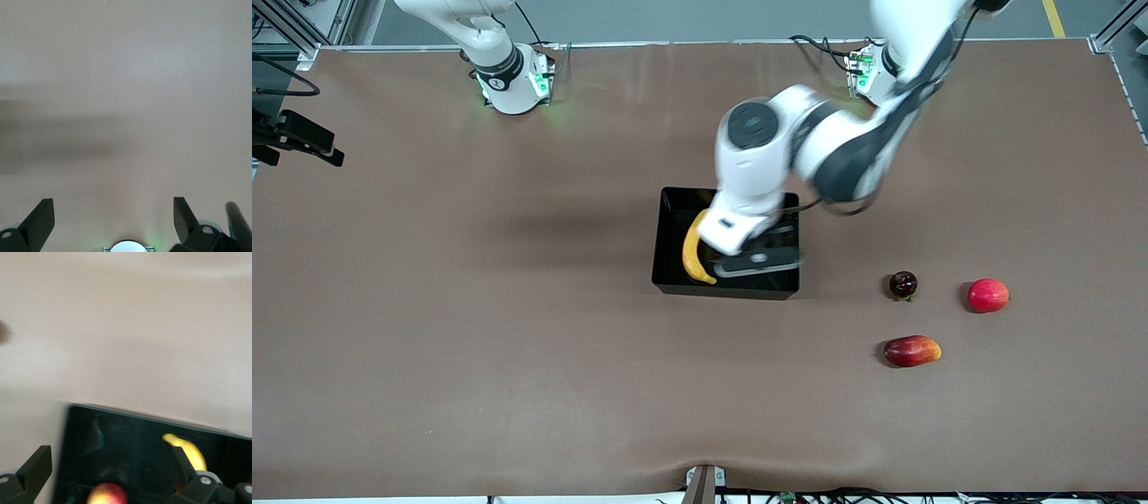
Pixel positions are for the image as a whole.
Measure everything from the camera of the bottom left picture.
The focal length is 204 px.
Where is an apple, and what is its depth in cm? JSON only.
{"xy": [107, 496], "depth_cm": 36.0}
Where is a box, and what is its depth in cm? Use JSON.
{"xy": [112, 436], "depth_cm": 41.7}
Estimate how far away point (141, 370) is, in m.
0.418
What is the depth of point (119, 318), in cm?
42.3
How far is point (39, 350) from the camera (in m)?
0.433
